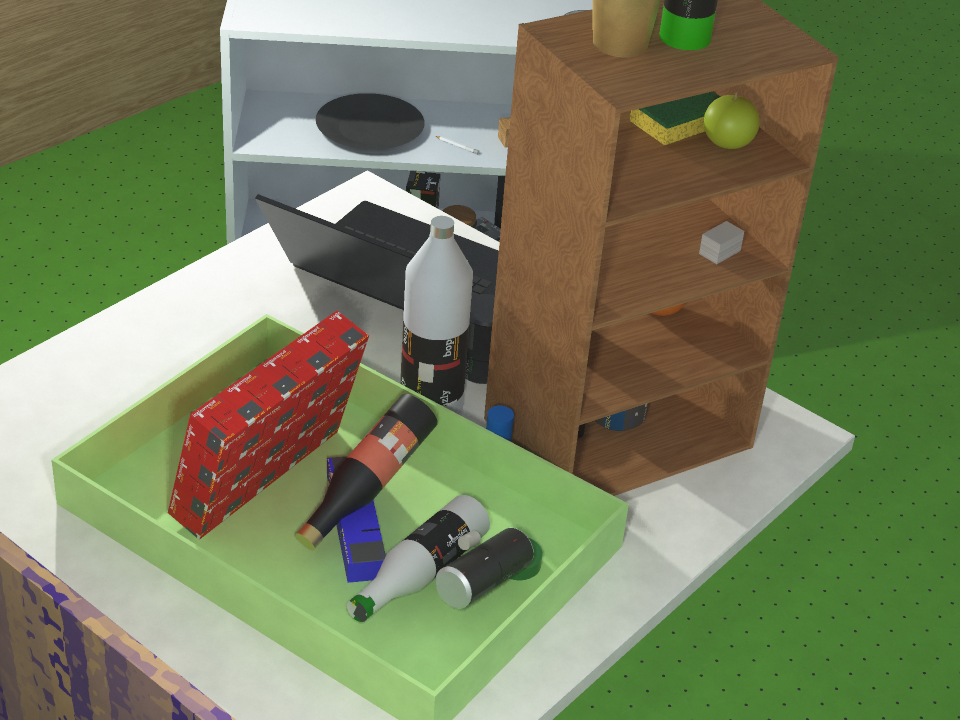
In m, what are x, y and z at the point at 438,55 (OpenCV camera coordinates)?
(-0.089, -0.656, 3.697)

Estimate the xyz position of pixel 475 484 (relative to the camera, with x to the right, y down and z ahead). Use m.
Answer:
(-0.006, 0.164, 2.255)

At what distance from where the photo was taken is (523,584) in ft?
6.950

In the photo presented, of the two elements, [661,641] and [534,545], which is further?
[661,641]

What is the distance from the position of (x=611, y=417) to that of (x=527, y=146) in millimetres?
454

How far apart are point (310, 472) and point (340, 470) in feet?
0.441

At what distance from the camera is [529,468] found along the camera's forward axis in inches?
87.05

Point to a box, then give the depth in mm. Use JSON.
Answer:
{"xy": [265, 423], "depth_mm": 2074}

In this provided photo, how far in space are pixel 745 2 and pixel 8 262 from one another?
2.570m

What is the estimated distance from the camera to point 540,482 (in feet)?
7.256

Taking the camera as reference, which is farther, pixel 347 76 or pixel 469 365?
pixel 347 76

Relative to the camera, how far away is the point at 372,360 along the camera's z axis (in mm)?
2450

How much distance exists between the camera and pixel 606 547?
7.014 feet

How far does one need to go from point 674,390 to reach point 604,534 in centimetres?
21.6

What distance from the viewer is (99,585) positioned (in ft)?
6.807

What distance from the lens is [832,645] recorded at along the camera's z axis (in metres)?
3.363

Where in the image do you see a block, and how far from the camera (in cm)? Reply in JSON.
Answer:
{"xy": [721, 242], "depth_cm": 214.4}

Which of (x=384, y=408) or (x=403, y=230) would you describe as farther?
(x=403, y=230)

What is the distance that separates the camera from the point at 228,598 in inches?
80.26
